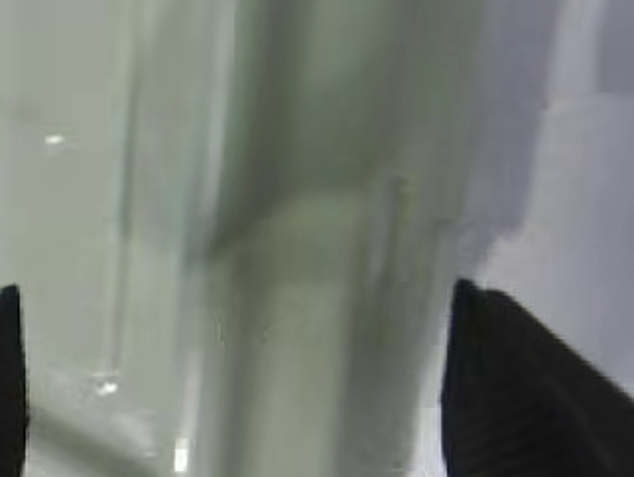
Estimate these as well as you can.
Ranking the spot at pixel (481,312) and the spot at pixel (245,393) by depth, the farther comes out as the spot at pixel (245,393).
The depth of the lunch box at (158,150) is 13.4 cm.
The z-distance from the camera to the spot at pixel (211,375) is 13.8 cm.
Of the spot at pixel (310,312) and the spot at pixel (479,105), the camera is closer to the spot at pixel (310,312).
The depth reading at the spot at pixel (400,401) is 14.4 cm.
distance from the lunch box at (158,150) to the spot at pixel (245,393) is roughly 3.6 cm
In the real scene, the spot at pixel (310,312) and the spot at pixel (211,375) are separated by 1.8 cm, point to point.
